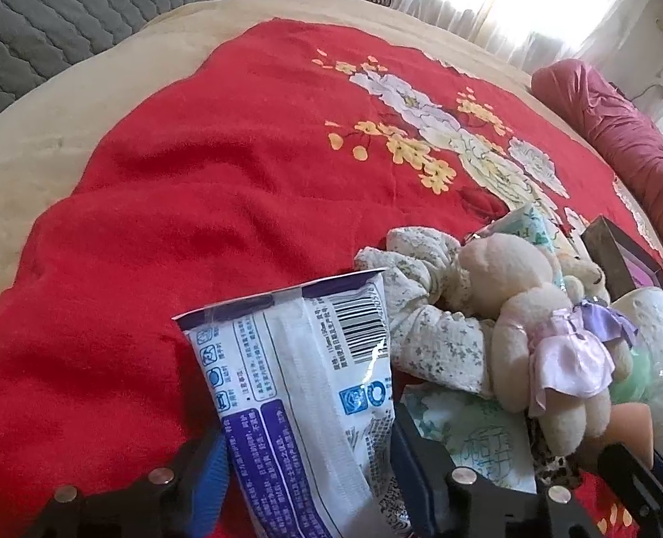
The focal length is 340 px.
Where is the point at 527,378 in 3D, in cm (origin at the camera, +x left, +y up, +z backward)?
(-7.3, -3.7, -10.5)

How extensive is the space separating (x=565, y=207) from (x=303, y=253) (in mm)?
359

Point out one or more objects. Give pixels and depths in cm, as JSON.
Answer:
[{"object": "pink skirt", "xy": [541, 342], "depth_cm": 10.7}, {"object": "red floral bedspread", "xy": [153, 210], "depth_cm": 15.7}, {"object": "white-and-purple wipes packet", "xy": [297, 431], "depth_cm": 9.0}, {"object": "bed", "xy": [209, 165], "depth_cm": 19.4}]

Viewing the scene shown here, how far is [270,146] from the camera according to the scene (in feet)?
0.689

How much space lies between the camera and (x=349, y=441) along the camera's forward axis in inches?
3.54

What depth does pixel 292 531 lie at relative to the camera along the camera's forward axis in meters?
0.080

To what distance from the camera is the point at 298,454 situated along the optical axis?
0.287 ft

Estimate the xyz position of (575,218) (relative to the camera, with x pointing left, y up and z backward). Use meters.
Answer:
(-0.303, 0.075, -0.341)

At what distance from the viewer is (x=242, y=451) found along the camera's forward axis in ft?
0.289

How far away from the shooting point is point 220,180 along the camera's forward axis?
0.621 feet

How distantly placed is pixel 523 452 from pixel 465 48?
4.531ft

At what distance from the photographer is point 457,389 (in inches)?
4.62

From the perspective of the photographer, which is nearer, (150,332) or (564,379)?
(564,379)

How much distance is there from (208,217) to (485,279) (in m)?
0.134

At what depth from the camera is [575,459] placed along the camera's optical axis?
0.389ft

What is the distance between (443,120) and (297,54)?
0.201 metres

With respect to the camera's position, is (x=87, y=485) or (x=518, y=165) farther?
(x=518, y=165)

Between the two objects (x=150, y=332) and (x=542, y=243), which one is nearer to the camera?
(x=150, y=332)
